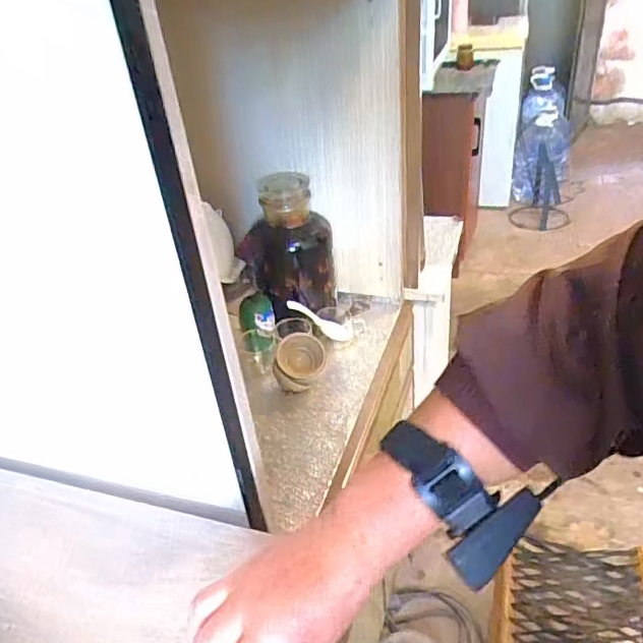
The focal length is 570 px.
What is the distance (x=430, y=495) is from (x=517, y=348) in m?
0.10

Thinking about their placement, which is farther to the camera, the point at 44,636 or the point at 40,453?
the point at 40,453

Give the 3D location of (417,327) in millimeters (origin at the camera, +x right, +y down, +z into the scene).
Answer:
(194, 11, 1157)

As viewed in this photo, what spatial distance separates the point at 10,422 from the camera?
613mm

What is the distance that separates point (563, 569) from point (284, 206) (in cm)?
81.4

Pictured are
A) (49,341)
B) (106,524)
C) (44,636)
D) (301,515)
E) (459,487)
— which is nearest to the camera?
(459,487)

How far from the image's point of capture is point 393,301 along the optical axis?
1.10m

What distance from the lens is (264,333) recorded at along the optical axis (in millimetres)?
982

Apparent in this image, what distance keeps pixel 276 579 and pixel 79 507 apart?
273mm

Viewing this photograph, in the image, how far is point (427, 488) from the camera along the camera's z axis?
1.140 ft

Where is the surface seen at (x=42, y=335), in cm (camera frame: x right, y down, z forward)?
(-27.8, 1.4, 57.0)

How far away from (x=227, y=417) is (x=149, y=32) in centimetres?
29.2

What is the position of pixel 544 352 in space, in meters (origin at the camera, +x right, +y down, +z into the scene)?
(0.136, 0.019, 0.347)

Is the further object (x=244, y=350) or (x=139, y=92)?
(x=244, y=350)

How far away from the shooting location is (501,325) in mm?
364

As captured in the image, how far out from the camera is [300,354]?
89.4 cm

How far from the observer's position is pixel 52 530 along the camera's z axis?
1.697ft

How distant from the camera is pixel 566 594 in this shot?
1.00 metres

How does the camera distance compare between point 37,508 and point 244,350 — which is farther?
point 244,350

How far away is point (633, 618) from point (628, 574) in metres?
0.08

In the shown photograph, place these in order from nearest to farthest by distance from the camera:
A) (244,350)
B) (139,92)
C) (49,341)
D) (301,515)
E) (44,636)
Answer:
(139,92) < (44,636) < (49,341) < (301,515) < (244,350)

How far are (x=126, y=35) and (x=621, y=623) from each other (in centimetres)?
109.5

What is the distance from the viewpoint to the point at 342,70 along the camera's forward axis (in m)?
0.89
